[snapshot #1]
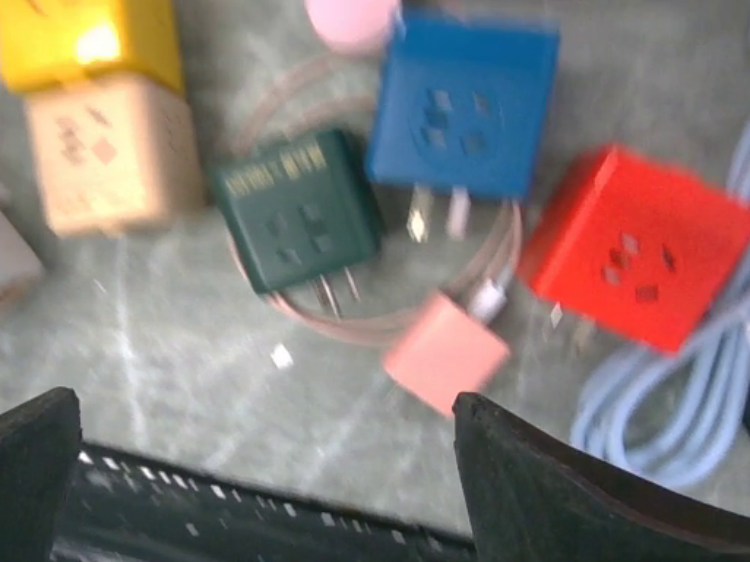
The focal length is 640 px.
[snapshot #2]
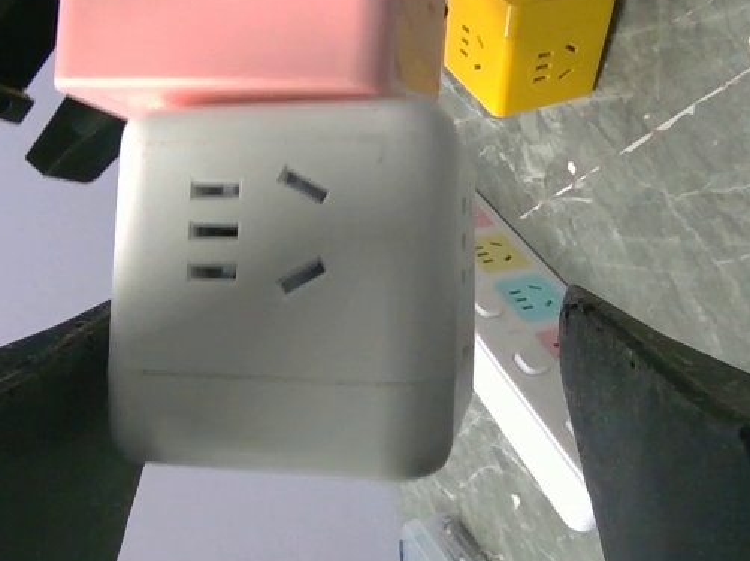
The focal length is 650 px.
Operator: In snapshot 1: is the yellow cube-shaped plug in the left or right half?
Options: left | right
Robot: left
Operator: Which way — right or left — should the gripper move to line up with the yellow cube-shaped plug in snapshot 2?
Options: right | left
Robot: right
